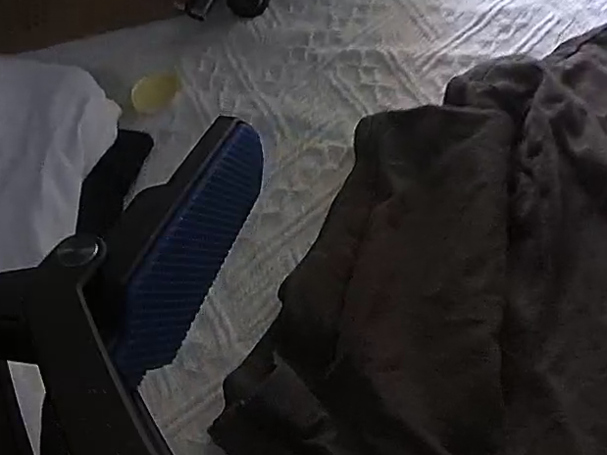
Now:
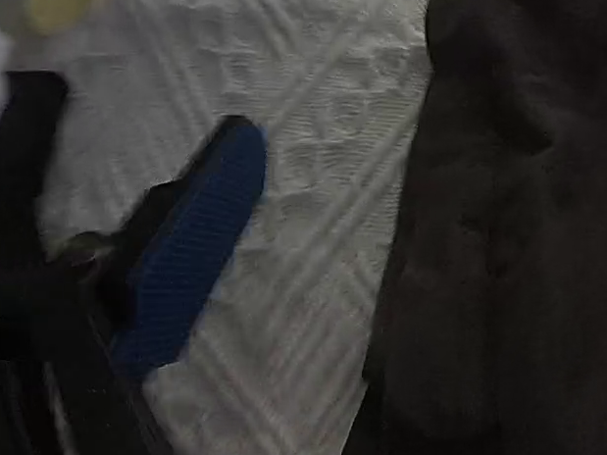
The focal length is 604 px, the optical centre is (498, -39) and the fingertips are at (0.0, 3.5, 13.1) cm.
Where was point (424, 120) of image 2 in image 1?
[344, 185]
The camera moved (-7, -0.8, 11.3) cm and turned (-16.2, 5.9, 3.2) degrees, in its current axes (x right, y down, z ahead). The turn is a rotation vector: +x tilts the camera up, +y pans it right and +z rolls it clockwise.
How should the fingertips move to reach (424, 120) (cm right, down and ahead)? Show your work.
Same point in image 1: (344, 185)
Lens distortion: too large to triangulate
Depth ≈ 13.6 cm
Right of the camera = (x - centre x) × depth / focal length = (424 - 498) × 13.6 / 604 = -1.7 cm
Down from the camera = (y - centre y) × depth / focal length = (120 - (-39)) × 13.6 / 604 = 3.6 cm
Offset = (right, down, depth) - fingertips = (-1.7, 3.6, 13.6) - (0.0, 3.5, 13.1) = (-1.7, 0.1, 0.5) cm
Would the fingertips close on that exact spot? yes
